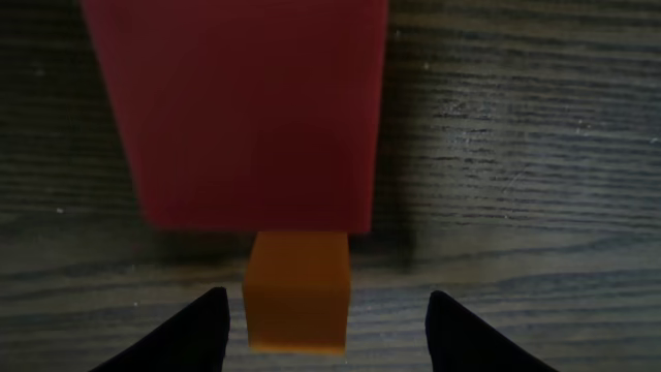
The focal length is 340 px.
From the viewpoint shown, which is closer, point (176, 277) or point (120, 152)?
point (120, 152)

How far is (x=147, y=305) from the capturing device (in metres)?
0.119

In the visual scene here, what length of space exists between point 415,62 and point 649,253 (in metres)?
0.097

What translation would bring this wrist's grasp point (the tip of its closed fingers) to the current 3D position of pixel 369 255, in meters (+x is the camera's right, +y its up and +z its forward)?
(0.014, 0.014, 0.009)

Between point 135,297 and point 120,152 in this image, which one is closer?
point 120,152

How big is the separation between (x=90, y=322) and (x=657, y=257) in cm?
19.4

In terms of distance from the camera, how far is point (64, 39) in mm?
78

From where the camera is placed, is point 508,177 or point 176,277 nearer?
point 508,177

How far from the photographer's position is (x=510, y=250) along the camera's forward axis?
103 millimetres

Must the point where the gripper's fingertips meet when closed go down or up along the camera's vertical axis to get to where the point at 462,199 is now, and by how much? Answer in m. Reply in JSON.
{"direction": "up", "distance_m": 0.032}

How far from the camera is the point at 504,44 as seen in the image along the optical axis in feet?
0.250

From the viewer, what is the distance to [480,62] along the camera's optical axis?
78 mm

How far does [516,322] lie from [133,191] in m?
0.134

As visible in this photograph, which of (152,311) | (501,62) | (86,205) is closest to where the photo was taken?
(501,62)

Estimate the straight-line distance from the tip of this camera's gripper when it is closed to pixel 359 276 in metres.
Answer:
0.019

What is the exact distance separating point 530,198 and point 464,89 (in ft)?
0.129

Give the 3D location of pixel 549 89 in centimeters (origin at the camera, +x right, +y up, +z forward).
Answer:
(5.5, 2.4, 8.1)

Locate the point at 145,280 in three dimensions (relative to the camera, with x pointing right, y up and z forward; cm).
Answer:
(-6.0, -3.2, 11.3)

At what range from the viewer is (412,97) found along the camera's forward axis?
82mm

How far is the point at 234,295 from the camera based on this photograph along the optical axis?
115 mm

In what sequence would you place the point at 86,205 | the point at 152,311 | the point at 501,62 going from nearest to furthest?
the point at 501,62 < the point at 86,205 < the point at 152,311

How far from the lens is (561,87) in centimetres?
8.0

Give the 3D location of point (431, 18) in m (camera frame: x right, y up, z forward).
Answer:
(0.024, 0.038, 0.074)

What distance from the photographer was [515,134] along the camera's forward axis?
0.086 m

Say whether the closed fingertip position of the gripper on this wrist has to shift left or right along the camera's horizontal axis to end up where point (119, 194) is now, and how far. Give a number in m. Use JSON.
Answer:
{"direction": "left", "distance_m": 0.060}
